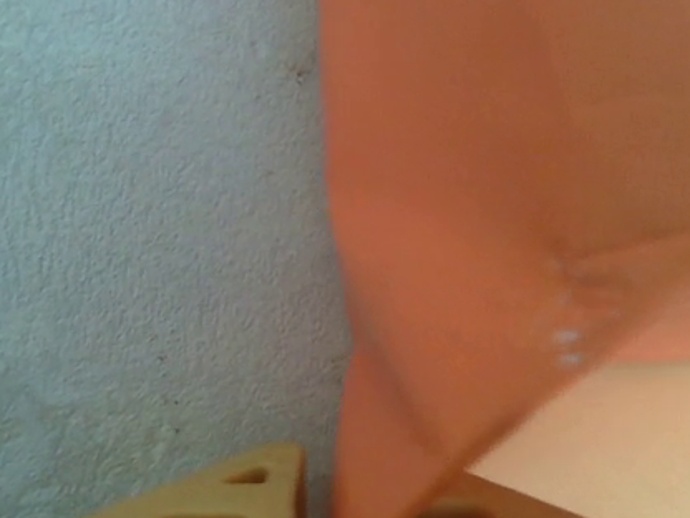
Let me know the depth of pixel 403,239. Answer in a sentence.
From where the picture was taken, pixel 403,239 is about 9.9 cm away.
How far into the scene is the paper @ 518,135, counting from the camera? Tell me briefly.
The paper @ 518,135 is at a depth of 10.7 cm.
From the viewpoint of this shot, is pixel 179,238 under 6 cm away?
no
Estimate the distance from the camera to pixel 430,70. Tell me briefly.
The picture puts pixel 430,70 at a depth of 10.3 cm.
